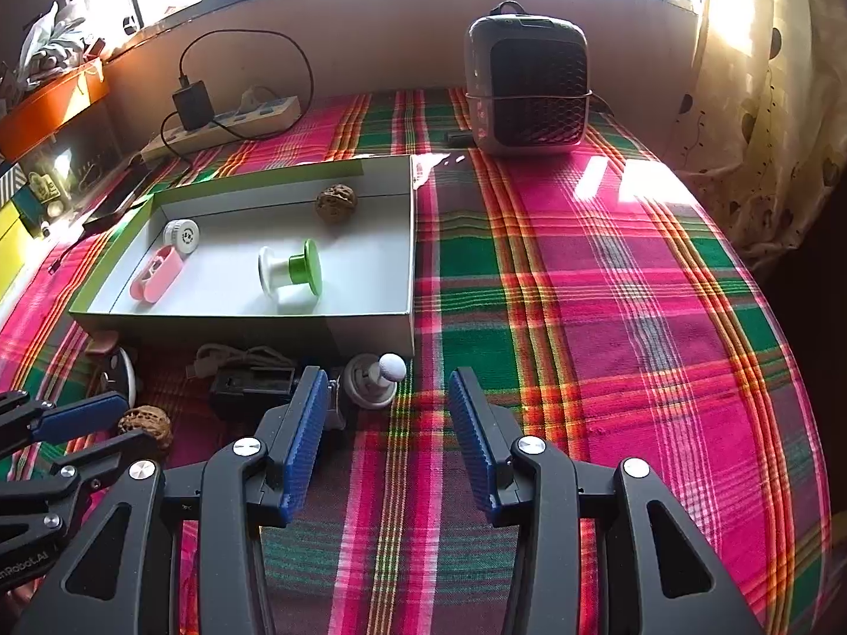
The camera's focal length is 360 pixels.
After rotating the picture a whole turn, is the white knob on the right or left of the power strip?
right
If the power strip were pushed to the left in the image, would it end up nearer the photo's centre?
no
